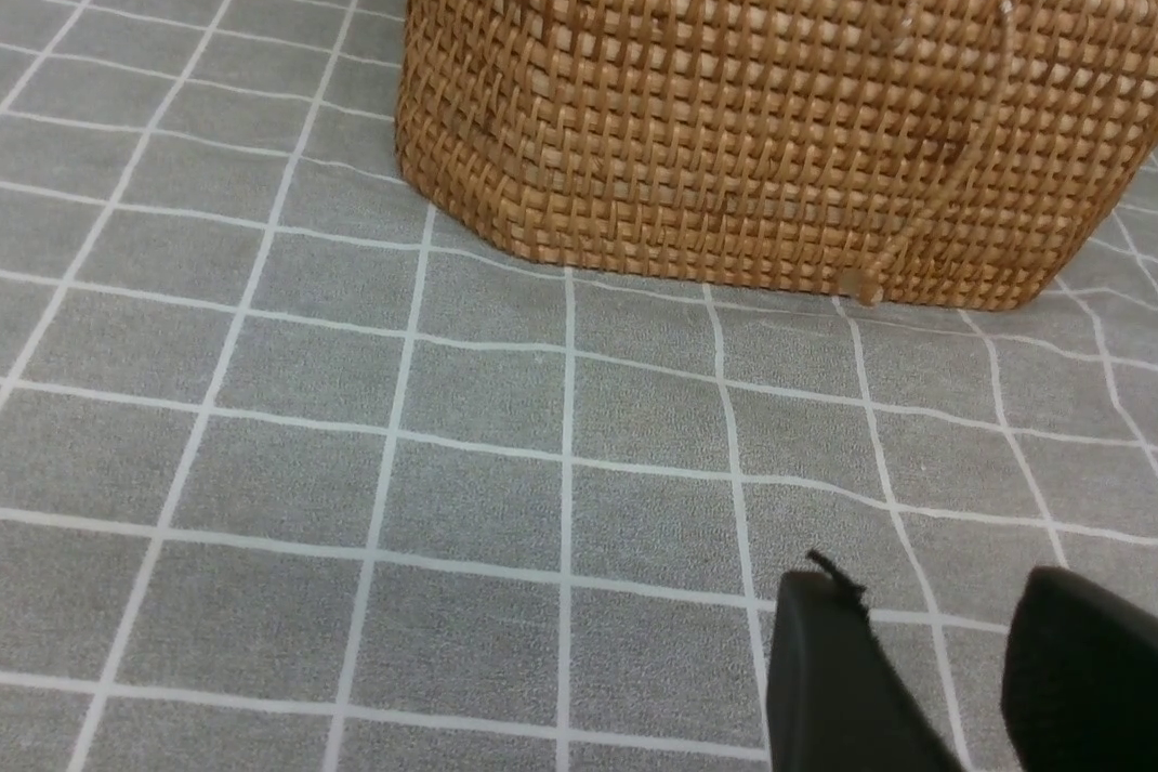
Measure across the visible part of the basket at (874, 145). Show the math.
Real size ~ 24.9 cm
Edge pixels: (396, 151), (1149, 151)
Size in pixels = 1149 - 396 = 753 px
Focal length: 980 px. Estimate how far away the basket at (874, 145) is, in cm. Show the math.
Distance from the camera = focal length * real size / size in pixels = 980 * 24.9 / 753 = 32.4 cm
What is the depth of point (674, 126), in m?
0.297
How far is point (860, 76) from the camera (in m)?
0.289
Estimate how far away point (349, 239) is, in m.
0.323
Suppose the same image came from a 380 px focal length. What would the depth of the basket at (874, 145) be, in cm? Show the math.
Distance from the camera = focal length * real size / size in pixels = 380 * 24.9 / 753 = 12.6 cm
